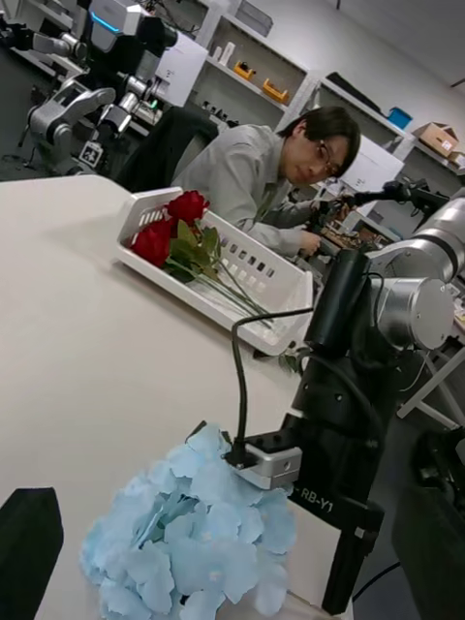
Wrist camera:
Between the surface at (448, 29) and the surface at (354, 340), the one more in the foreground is the surface at (354, 340).
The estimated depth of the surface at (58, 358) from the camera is 43.4 cm.
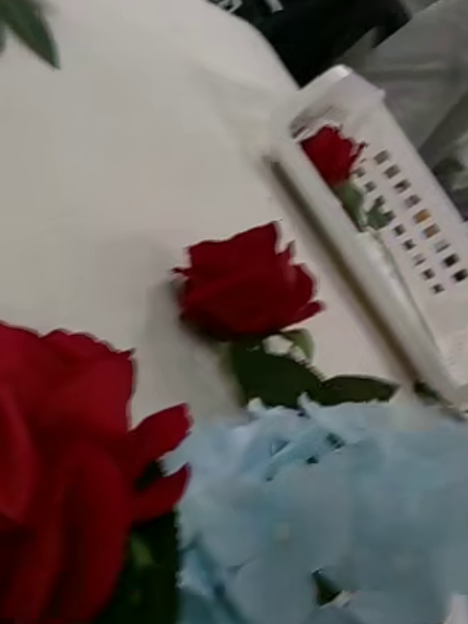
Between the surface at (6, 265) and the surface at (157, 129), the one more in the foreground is the surface at (6, 265).
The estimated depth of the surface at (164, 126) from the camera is 46.5 cm.
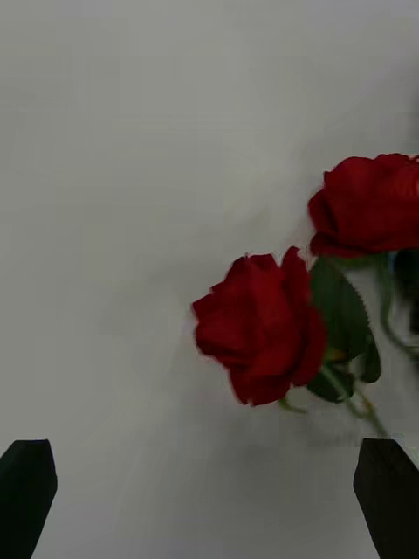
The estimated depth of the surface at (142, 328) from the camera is 22.9 cm.
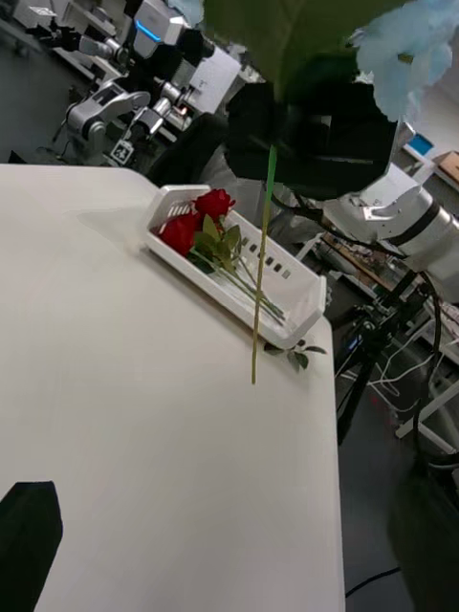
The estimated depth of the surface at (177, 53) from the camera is 191.7 cm.
